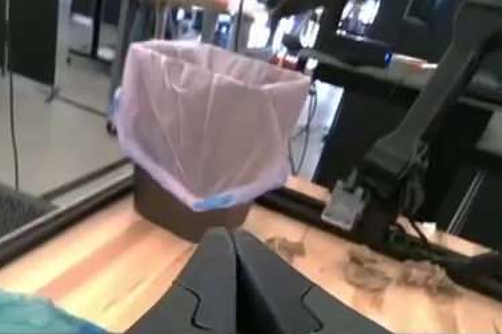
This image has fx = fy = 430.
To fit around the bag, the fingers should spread 0.233 metres.
